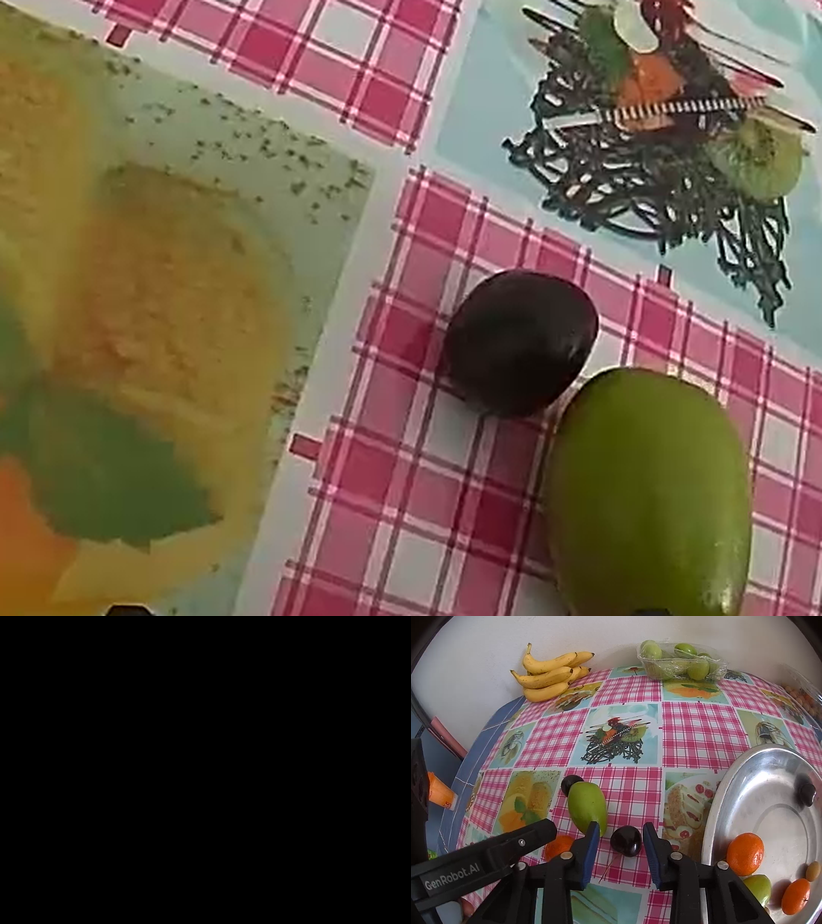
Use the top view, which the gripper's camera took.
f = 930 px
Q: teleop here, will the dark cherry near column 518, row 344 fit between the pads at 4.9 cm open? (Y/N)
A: Y
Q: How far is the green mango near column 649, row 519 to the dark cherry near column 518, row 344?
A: approx. 3.6 cm
